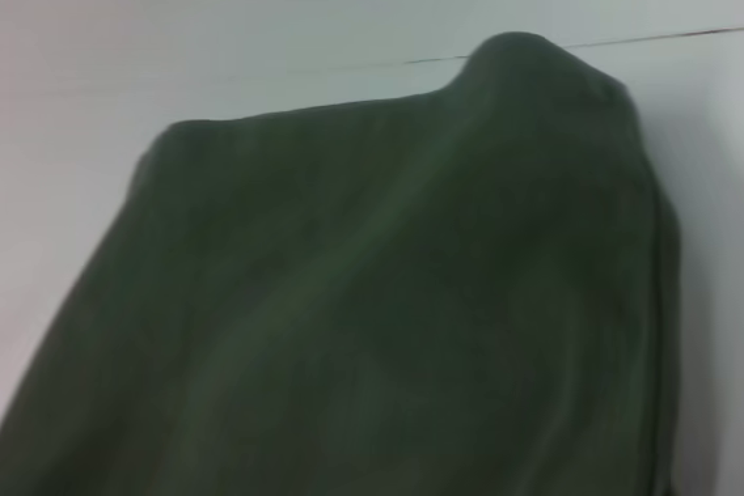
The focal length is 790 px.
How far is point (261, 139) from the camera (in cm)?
31.5
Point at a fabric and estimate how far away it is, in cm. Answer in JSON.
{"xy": [409, 296], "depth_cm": 24.3}
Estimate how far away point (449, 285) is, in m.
0.242
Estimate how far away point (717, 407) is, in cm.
23.3
